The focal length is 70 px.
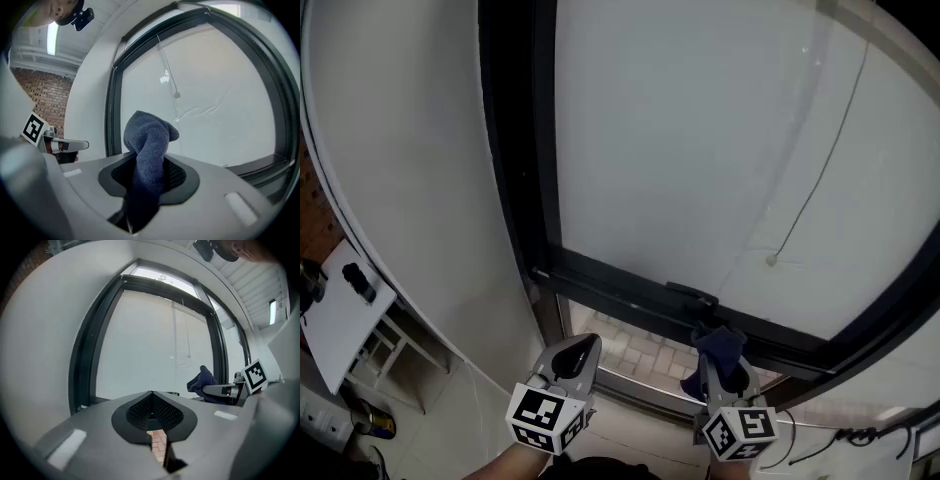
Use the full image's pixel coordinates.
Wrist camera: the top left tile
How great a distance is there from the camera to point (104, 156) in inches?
17.07

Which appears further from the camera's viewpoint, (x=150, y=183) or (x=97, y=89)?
(x=97, y=89)

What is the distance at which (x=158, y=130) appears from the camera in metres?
0.094

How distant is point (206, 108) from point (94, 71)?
77.5cm

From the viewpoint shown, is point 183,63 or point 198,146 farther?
point 183,63

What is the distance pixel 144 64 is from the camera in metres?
0.411

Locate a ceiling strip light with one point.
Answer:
(52, 38)

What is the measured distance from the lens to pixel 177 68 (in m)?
0.270

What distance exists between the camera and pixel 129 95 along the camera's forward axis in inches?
18.70

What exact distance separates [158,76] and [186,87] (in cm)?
15.8

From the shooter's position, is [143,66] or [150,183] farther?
[143,66]

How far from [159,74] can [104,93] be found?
0.453m

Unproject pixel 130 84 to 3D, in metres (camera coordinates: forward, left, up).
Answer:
(0.482, 0.136, 0.252)

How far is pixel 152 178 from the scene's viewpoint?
6.8cm

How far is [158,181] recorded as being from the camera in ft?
0.226

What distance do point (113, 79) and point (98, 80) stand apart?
0.134 metres

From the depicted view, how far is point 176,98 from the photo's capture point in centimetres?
26.8

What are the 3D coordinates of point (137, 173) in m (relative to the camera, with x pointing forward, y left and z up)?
(0.073, 0.013, -0.067)

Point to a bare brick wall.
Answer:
(44, 93)
